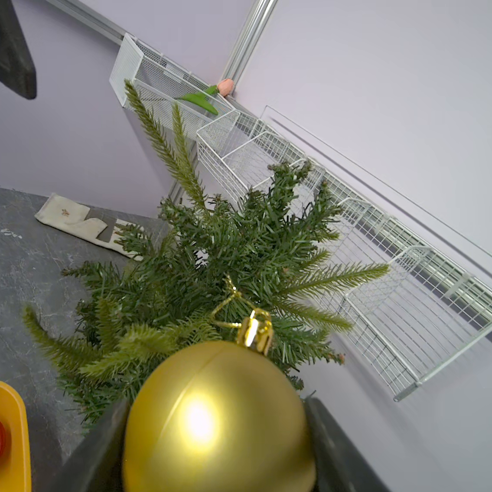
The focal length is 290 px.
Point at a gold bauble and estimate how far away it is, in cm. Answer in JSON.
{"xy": [219, 452], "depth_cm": 6.5}
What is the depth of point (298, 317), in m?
0.261
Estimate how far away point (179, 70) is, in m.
0.722
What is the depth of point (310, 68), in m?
0.606
